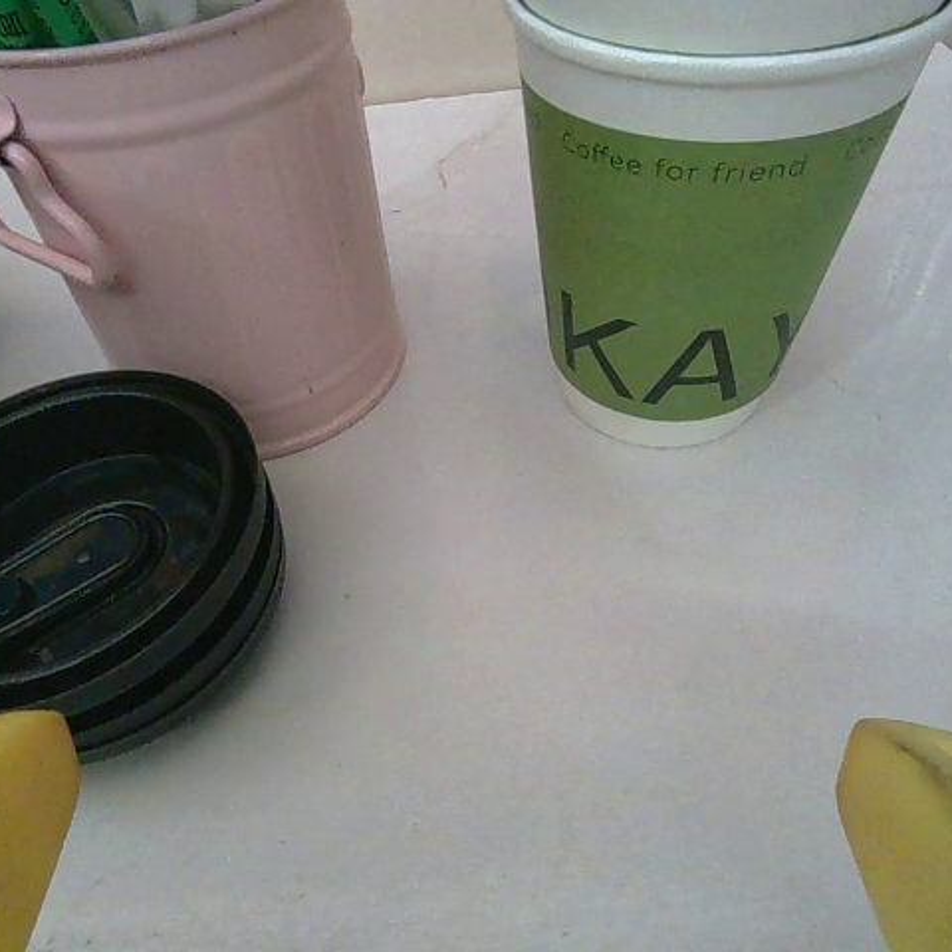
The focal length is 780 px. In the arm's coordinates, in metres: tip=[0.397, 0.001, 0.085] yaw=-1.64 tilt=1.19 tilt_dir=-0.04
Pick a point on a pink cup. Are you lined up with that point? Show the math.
Pink cup: pixel (189, 167)
Going straight down, the gripper lands at: (486, 903)
Error right in the image ≈ -0.054 m
Error up in the image ≈ 0.119 m
Image right, in the arm's axes = (cos(yaw), sin(yaw)) = (cos(-1.64), sin(-1.64)) = (-0.069, -0.998)
Image up, in the arm's axes = (-sin(yaw), cos(yaw)) = (0.998, -0.069)
Move = error right × image right + error up × image up = -0.054 × (-0.069, -0.998) + 0.119 × (0.998, -0.069) = (0.122, 0.046) m
Goal = tip + move = (0.397, 0.001) + (0.122, 0.046) = (0.519, 0.047) m
Length of the move = √(0.122² + 0.046²) = 0.130 m
Lined up (within 0.02 m)? 0.130 ≥ 0.02, so no
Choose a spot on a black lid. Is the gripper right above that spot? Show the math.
Black lid: pixel (76, 556)
Going straight down, the gripper lands at: (486, 903)
Error right in the image ≈ -0.092 m
Error up in the image ≈ 0.069 m
Image right, in the arm's axes = (cos(yaw), sin(yaw)) = (cos(-1.64), sin(-1.64)) = (-0.069, -0.998)
Image up, in the arm's axes = (-sin(yaw), cos(yaw)) = (0.998, -0.069)
Move = error right × image right + error up × image up = -0.092 × (-0.069, -0.998) + 0.069 × (0.998, -0.069) = (0.075, 0.087) m
Goal = tip + move = (0.397, 0.001) + (0.075, 0.087) = (0.472, 0.088) m
Length of the move = √(0.075² + 0.087²) = 0.115 m
Lined up (within 0.02 m)? 0.115 ≥ 0.02, so no
